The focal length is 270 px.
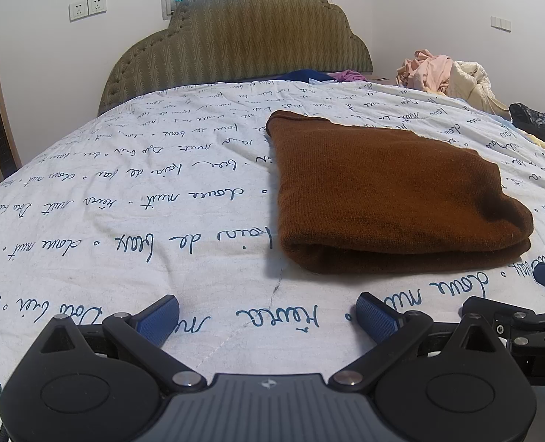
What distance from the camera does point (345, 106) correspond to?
0.522 meters

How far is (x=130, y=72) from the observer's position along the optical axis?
963 millimetres

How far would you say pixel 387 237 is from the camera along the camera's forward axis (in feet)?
0.477

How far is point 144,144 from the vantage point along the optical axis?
0.353 metres

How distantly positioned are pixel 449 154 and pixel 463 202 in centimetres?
5.5

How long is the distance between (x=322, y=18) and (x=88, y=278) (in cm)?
203.4

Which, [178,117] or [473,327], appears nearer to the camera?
[473,327]

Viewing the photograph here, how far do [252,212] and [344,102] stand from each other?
0.448m

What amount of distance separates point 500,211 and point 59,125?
1.366 metres

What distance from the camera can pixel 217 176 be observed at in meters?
0.271

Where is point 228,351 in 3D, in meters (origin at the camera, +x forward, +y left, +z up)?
(0.119, 0.021, -0.062)

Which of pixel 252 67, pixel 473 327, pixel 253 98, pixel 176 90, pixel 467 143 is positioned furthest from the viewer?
pixel 252 67

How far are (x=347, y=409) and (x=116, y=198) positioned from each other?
26.6cm

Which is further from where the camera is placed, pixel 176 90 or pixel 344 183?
pixel 176 90

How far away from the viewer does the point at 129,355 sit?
6.7 cm

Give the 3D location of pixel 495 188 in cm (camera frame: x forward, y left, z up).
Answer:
(15.7, -17.0, 2.7)

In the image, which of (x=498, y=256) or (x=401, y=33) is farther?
(x=401, y=33)

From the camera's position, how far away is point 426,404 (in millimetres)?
44

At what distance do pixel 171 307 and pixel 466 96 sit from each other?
1.106 m

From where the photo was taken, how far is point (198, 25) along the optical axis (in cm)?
105.1

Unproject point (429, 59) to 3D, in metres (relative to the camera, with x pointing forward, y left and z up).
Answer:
(0.944, -0.718, 0.745)

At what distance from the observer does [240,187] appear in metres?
0.249

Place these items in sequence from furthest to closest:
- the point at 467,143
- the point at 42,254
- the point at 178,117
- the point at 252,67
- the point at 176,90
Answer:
the point at 252,67
the point at 176,90
the point at 178,117
the point at 467,143
the point at 42,254
